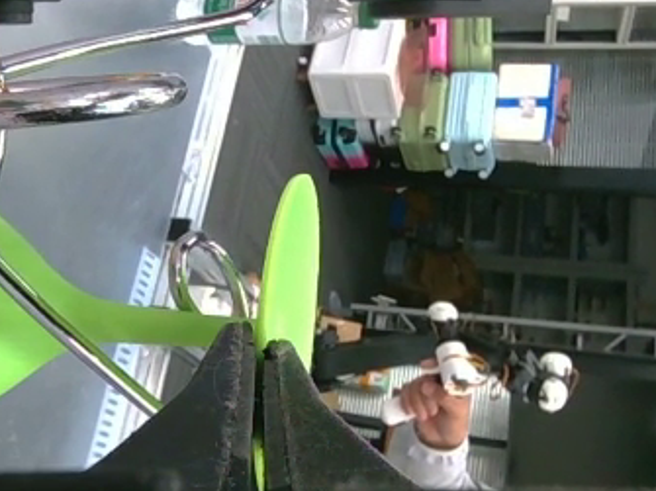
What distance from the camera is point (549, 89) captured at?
4.004 m

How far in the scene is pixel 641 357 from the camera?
371.4 centimetres

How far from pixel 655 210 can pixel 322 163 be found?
6.240ft

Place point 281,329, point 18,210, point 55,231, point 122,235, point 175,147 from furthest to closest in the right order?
point 175,147
point 122,235
point 55,231
point 18,210
point 281,329

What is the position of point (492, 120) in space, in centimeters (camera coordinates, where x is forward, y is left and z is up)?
(395.3, -82.4, 63.4)

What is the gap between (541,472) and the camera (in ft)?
11.812

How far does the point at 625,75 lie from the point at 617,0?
424mm

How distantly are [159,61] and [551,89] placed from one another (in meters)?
3.482

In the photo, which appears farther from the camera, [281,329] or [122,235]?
[122,235]

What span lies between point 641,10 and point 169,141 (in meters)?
4.032

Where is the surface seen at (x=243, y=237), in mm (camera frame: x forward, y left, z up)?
(3222, 359, 33)

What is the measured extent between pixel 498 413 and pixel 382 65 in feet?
5.727

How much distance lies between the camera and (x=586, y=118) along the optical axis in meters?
4.304

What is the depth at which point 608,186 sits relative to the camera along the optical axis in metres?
4.157

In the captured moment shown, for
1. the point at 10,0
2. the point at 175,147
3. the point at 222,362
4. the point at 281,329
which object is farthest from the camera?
the point at 175,147

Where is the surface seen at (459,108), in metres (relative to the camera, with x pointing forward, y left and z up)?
(3.961, -0.659, 0.697)

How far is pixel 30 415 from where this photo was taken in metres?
0.648

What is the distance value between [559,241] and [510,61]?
1203 mm

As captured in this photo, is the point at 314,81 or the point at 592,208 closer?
the point at 314,81

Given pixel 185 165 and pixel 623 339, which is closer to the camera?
pixel 185 165

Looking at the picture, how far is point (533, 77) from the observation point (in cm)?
403.9

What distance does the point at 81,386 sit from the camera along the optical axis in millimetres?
723

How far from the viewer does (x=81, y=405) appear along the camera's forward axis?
726 mm
